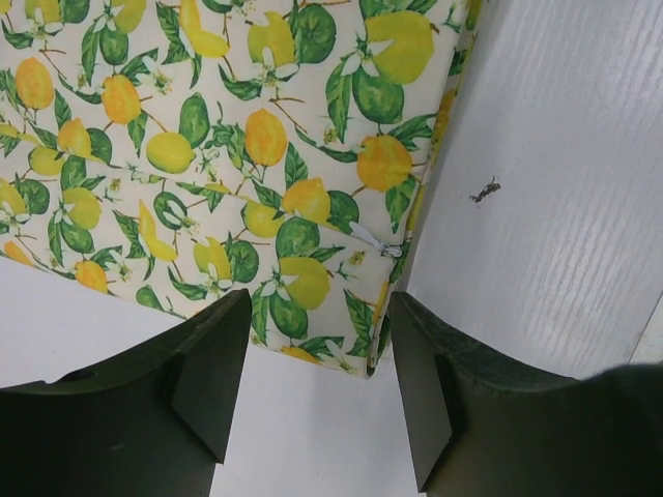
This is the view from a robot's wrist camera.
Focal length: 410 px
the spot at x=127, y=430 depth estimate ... 6.3cm.
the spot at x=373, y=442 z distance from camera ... 20.7cm.
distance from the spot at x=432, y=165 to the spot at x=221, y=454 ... 12.3cm.
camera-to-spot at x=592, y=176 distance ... 14.9cm.
